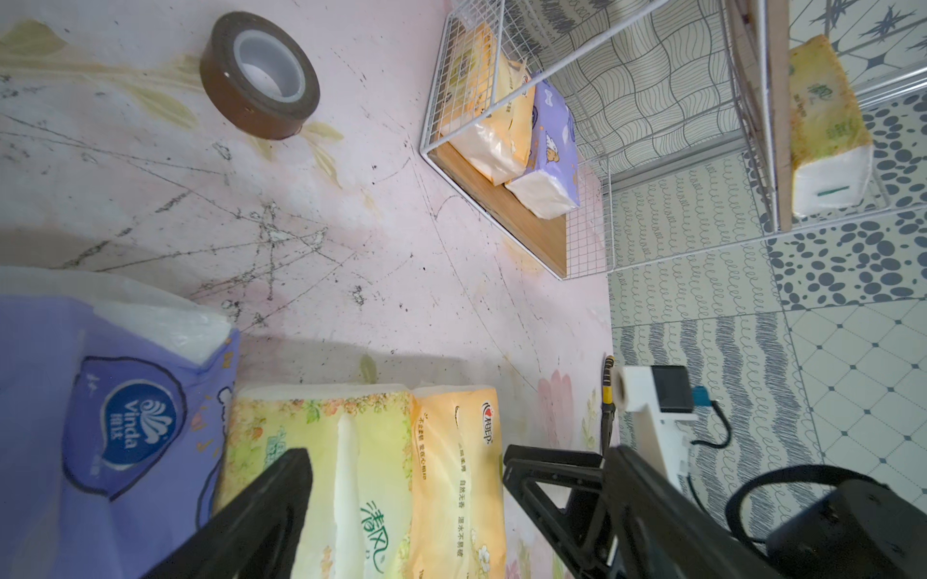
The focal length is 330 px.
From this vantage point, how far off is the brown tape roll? Maybe 19.2 cm.
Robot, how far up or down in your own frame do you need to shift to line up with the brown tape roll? Move 10.7 cm up.
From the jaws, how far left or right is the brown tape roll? Just about 11.9 cm to the left.
